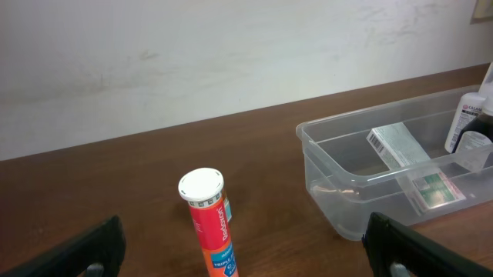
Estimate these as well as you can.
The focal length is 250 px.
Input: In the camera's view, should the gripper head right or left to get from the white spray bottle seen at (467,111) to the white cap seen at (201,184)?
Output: left
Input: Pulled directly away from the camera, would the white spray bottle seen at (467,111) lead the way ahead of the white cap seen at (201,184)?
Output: yes
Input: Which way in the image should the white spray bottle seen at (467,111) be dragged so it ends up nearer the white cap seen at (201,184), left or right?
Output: left
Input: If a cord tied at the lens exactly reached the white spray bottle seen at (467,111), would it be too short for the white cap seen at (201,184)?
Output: no
